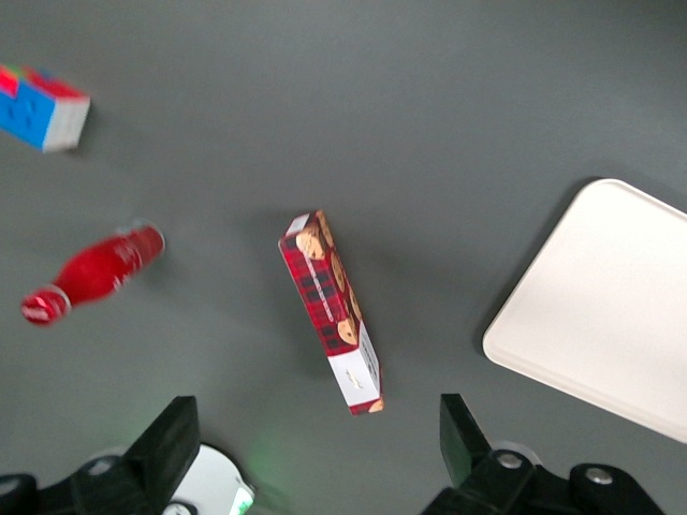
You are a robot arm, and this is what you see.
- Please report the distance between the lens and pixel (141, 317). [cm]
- Roughly 55.2 centimetres.
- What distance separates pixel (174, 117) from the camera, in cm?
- It's roughly 45.8 centimetres from the lens.
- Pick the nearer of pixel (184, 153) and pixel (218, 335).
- Pixel (184, 153) is closest.
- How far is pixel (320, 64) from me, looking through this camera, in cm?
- Somewhere near 43.5 centimetres.
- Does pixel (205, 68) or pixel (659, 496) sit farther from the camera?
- Pixel (659, 496).
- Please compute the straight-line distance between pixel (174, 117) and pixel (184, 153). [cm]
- I get 4.0 centimetres.
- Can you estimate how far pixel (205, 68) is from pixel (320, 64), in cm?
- 12.2 centimetres or so.
